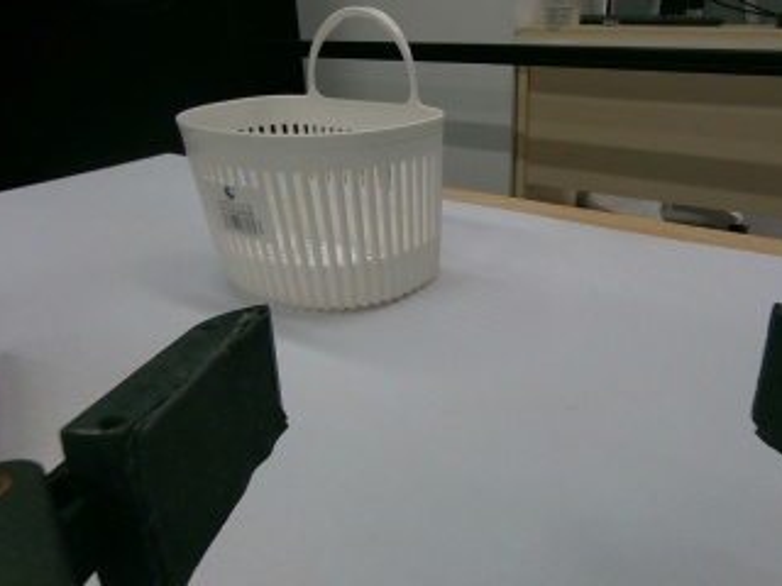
I'm curious how wide the basket is. In inches, please. -> About 5.8 in.
What depth does the camera see the basket at, in inches? -> About 10.6 in.
